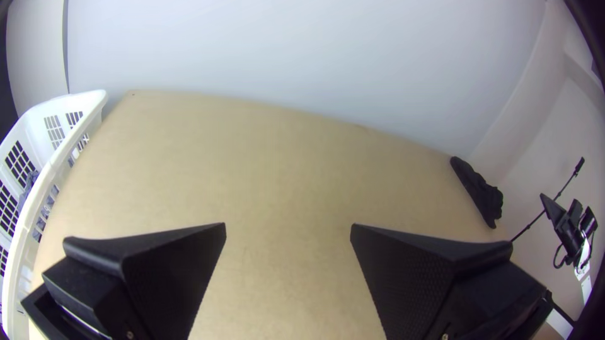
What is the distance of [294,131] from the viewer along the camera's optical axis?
1.453 ft

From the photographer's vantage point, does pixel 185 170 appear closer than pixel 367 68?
Yes

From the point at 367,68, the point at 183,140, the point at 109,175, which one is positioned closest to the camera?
the point at 109,175

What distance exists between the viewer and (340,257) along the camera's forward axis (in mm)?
272

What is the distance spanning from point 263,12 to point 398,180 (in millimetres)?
507

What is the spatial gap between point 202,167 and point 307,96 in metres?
0.411

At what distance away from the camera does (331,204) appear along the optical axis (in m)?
0.333

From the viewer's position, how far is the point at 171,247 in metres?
0.061

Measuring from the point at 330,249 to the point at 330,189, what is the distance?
4.34 inches

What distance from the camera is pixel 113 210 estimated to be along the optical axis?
0.210 metres

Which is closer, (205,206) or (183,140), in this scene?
(205,206)

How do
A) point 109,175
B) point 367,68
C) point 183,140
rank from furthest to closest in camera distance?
point 367,68, point 183,140, point 109,175

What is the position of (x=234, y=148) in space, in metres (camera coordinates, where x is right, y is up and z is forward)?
(-0.089, 0.043, 0.355)

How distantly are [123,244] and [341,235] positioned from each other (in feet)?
0.941

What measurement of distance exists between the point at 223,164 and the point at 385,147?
1.361ft

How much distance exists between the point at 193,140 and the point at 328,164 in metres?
0.244

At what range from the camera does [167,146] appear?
0.312 metres

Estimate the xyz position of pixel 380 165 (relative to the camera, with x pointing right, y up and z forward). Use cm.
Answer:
(21.0, 2.0, 46.0)

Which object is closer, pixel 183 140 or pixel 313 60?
pixel 183 140

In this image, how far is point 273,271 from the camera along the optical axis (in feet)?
0.767

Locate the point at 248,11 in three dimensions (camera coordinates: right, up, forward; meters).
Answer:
(-0.093, 0.390, 0.409)

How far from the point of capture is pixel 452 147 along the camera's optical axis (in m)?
0.857

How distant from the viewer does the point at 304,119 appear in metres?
0.488
